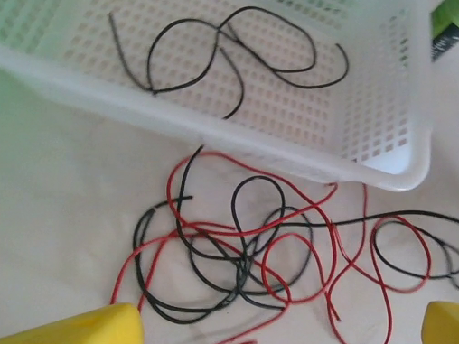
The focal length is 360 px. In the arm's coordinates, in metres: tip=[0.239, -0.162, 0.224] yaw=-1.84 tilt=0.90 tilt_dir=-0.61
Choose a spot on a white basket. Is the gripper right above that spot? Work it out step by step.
White basket: at (360, 130)
Going straight down, the gripper lands at: (178, 327)
Gap right in the picture ≈ 0.151 m
Gap up in the picture ≈ 0.180 m
Picture right, in the arm's axes = (cos(yaw), sin(yaw)) = (cos(-1.84), sin(-1.84)) = (-0.266, -0.964)
Picture up, in the arm's axes = (-sin(yaw), cos(yaw)) = (0.964, -0.266)
Move = gap right * picture right + gap up * picture up = 0.151 * (-0.266, -0.964) + 0.180 * (0.964, -0.266) = (0.133, -0.193) m
New position = tip + move = (0.239, -0.162) + (0.133, -0.193) = (0.372, -0.355) m
Distance to move = sqrt(0.133^2 + (-0.193)^2) = 0.234 m
Lined up (within 0.02 m)? 0.234 >= 0.02, so no
